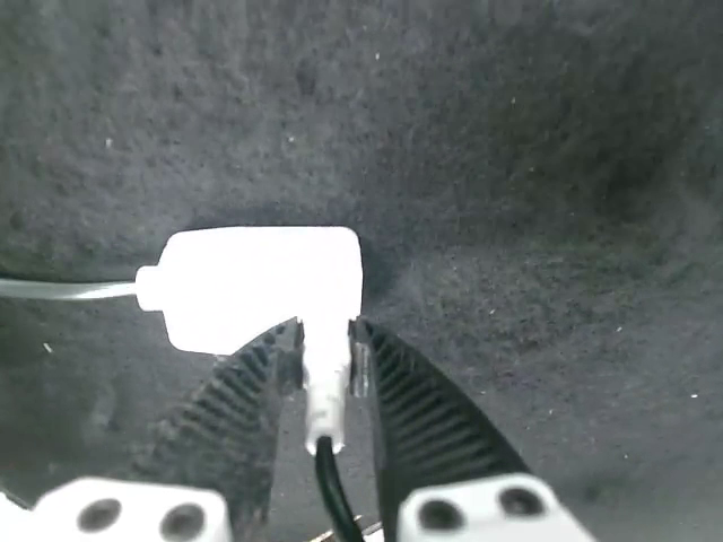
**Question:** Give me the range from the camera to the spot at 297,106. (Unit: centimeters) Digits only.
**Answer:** 11.2

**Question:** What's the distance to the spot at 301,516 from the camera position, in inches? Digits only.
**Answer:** 8.8

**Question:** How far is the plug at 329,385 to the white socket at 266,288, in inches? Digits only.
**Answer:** 1.1

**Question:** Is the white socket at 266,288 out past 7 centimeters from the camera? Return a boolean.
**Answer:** True

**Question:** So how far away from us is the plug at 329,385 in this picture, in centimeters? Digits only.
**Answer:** 11.9

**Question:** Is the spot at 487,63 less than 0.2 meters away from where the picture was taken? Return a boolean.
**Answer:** True

